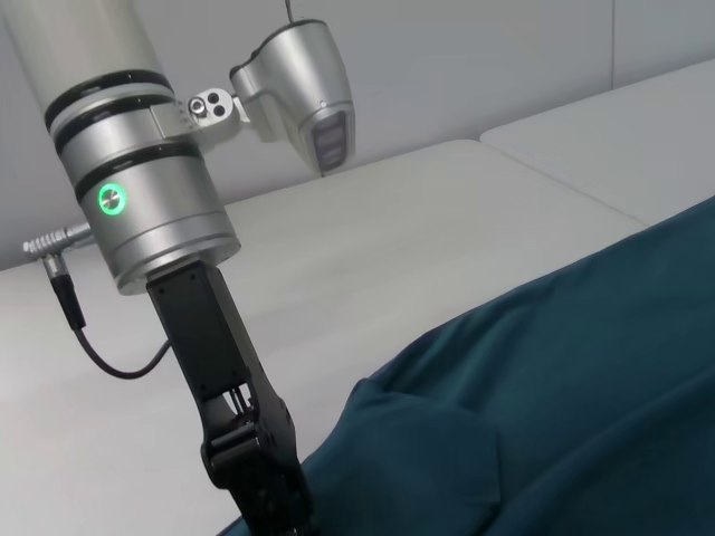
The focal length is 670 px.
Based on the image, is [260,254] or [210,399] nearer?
[210,399]

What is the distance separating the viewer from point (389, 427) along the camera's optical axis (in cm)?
37.4

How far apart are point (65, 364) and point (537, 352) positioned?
1.121ft

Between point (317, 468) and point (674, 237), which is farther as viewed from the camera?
point (674, 237)

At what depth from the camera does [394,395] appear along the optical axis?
1.303ft

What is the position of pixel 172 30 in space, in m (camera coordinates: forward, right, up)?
(0.642, -0.180, 0.226)

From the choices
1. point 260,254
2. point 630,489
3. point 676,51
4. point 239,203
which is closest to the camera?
point 630,489

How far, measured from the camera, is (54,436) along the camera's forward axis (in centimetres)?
43.8

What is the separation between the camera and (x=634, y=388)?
0.388m

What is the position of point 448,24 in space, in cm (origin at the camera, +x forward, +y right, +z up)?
(73.6, 9.1, 26.6)

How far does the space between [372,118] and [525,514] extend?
0.531m

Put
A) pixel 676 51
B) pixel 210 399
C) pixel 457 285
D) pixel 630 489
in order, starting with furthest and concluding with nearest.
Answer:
pixel 676 51 > pixel 457 285 > pixel 630 489 > pixel 210 399

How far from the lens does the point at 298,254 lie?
602 mm

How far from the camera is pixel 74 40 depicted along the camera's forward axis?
29.3 centimetres

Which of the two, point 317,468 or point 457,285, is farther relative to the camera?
point 457,285

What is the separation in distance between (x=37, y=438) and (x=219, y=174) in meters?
0.359

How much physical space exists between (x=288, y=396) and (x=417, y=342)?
90 mm

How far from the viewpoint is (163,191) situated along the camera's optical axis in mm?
296

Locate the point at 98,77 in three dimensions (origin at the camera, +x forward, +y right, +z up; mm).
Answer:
(294, -114, 83)

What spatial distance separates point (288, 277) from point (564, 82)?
18.26 inches

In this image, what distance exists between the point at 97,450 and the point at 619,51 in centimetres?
73.6

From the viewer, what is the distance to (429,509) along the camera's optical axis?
0.327 metres

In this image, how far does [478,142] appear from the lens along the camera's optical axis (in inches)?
30.24
